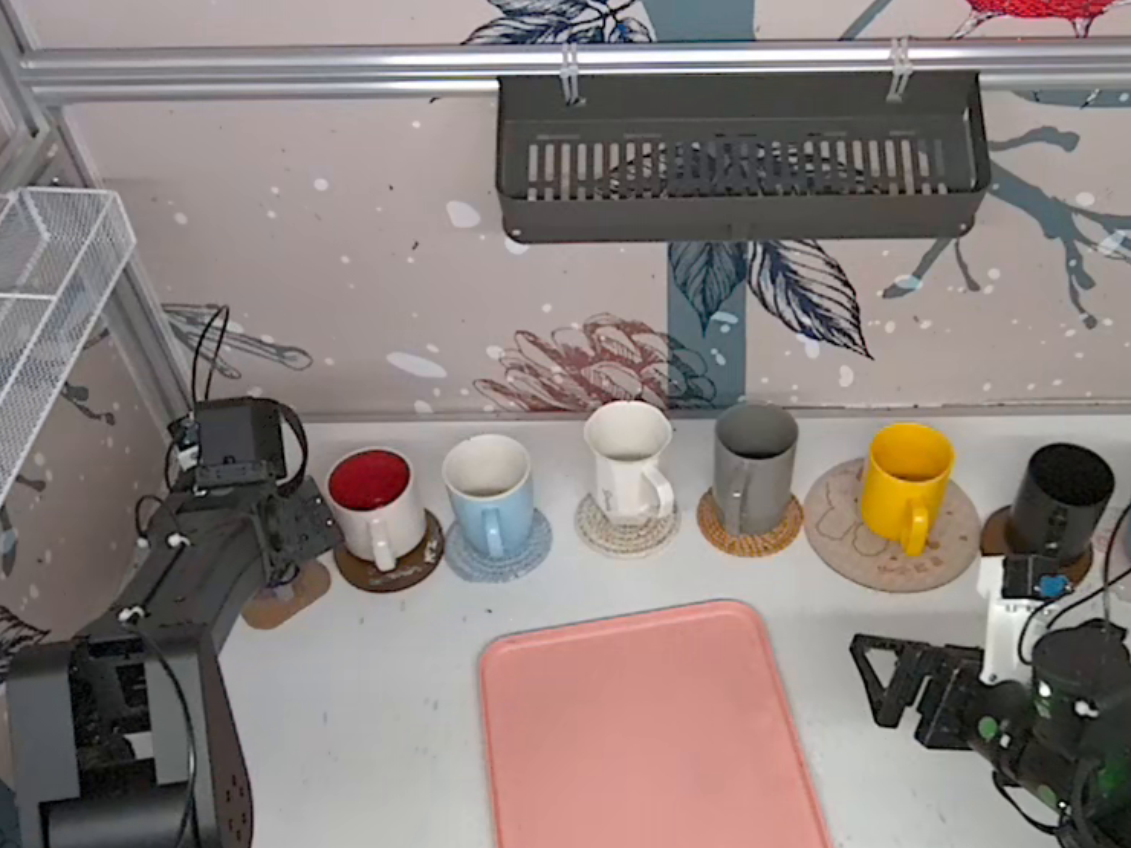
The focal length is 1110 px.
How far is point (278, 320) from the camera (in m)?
1.180
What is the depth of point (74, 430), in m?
1.088
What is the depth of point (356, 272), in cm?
113.2
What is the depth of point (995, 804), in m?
0.769
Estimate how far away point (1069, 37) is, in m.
0.961
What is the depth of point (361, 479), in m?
1.062
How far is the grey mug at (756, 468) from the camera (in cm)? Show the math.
Edges: (756, 402), (756, 535)
Actual size ~ 13.0 cm
Apparent size = 535 - 402 = 133 px
Distance from the camera = focal length * actual size / apparent size = 1110 * 13.0 / 133 = 108.5 cm
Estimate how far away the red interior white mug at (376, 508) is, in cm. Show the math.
Edges: (363, 444), (389, 573)
Actual size ~ 13.2 cm
Apparent size = sqrt((389 - 363)**2 + (573 - 444)**2) = 132 px
Distance from the camera = focal length * actual size / apparent size = 1110 * 13.2 / 132 = 111.0 cm
